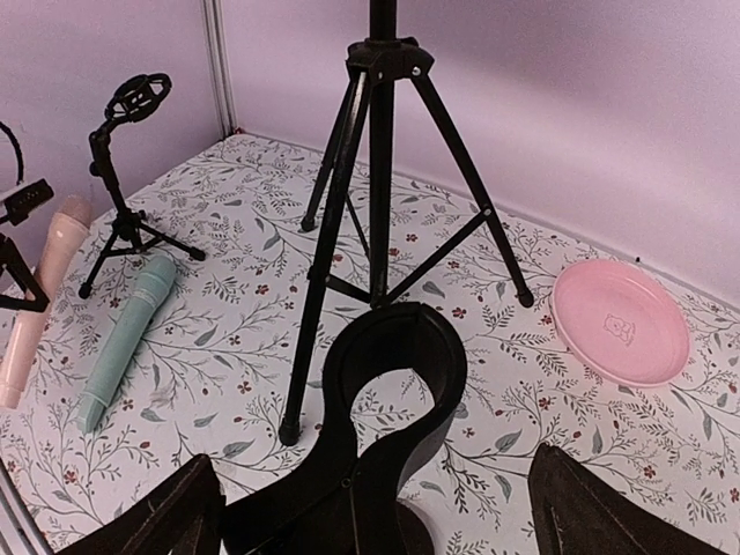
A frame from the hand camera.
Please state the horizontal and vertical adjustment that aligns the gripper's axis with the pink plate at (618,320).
Right by 12.0 inches / down by 5.6 inches
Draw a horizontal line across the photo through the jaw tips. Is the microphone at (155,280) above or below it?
Above
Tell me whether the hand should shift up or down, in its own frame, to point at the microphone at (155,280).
Down
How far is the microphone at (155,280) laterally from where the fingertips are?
Left by 10.1 inches
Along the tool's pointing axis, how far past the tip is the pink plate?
11.6 inches
